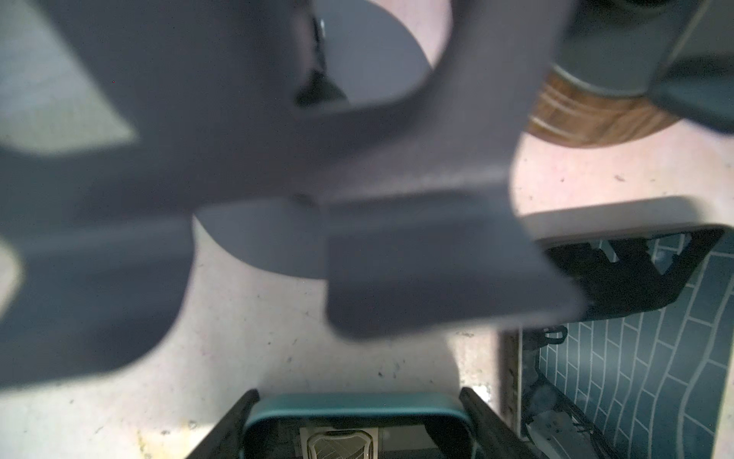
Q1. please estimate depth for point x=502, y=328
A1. roughly 93 millimetres

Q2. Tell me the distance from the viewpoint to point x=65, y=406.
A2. roughly 97 millimetres

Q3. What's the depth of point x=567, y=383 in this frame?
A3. roughly 92 millimetres

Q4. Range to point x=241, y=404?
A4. roughly 85 millimetres

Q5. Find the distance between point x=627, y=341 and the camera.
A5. roughly 90 millimetres

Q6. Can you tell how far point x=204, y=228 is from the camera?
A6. roughly 87 millimetres

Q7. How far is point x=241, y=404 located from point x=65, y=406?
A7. roughly 74 millimetres

